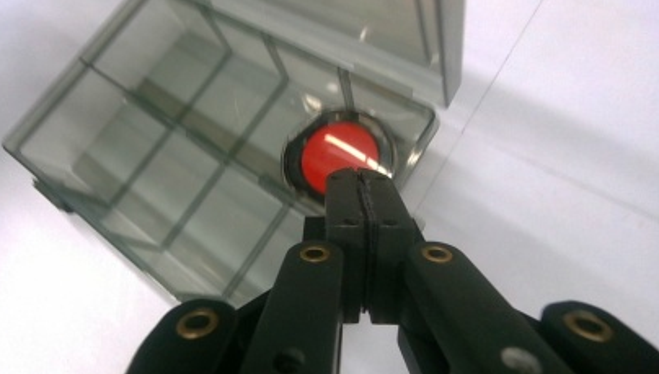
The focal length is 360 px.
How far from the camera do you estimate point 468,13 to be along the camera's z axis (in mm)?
212

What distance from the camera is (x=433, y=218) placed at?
0.179 meters

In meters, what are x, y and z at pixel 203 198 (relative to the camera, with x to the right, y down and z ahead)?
(-0.073, 0.007, 0.204)

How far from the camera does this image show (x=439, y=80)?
201mm

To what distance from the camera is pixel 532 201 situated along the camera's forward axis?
17.3 centimetres

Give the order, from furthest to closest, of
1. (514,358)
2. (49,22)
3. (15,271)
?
(49,22) > (15,271) > (514,358)

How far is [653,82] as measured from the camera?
0.180 m

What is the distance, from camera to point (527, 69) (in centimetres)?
19.4

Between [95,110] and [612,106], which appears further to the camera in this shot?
[95,110]

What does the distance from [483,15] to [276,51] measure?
0.125m

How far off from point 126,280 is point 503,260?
20.1 cm

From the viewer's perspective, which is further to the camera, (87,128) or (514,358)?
(87,128)

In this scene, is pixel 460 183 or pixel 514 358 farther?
pixel 460 183

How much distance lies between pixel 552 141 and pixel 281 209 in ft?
0.474

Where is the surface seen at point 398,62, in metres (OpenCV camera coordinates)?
(0.041, -0.073, 0.209)

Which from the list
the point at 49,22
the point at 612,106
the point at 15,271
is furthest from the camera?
the point at 49,22

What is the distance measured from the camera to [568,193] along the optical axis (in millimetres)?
171

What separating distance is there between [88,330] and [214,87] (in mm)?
159

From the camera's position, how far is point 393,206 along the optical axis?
0.295ft

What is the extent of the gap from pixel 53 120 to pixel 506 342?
0.250 meters

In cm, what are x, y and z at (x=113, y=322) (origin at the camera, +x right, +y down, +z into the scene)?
(-11.9, 7.5, 19.3)

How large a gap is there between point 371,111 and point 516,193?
0.083m

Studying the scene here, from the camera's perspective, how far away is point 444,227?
177 millimetres
